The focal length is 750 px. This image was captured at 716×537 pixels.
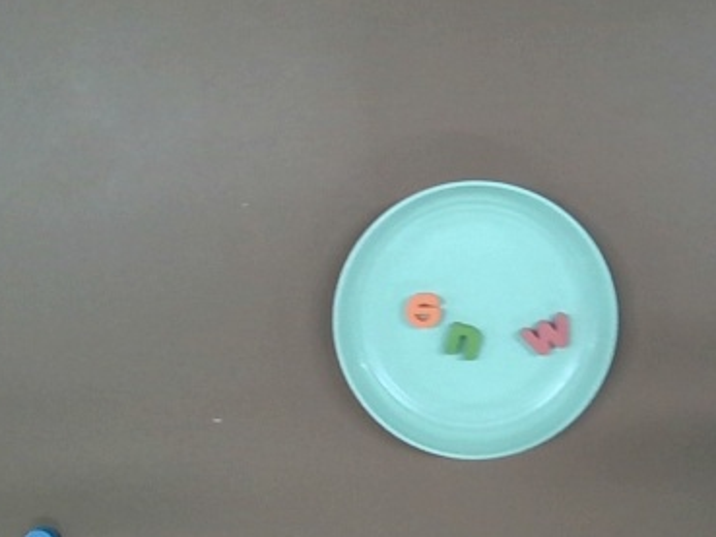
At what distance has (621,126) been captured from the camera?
1.695ft

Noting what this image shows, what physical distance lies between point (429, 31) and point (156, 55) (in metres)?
0.193

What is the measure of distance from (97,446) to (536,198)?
1.241 ft

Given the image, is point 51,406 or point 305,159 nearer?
point 305,159

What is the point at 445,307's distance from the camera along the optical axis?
541mm

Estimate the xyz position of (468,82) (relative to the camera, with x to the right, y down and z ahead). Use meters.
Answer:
(0.078, -0.130, 0.528)

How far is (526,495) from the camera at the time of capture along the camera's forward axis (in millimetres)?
552

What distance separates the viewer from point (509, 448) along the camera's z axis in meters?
0.528

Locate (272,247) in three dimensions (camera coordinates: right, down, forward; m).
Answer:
(-0.060, -0.015, 0.558)

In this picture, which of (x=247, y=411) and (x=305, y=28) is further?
(x=247, y=411)

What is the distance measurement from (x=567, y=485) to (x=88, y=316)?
1.248 ft

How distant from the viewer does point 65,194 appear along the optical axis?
57.4cm

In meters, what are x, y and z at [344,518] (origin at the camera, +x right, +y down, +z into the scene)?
(-0.010, 0.193, 0.573)

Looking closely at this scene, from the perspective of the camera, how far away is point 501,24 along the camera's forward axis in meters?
0.521

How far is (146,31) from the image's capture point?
21.79 inches

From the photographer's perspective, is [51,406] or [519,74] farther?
[51,406]

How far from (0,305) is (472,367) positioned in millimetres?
353

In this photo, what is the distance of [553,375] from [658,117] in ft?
0.649

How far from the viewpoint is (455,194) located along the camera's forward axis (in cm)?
52.0

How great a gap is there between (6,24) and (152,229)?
0.569 ft

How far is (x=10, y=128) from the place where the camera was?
57.4cm
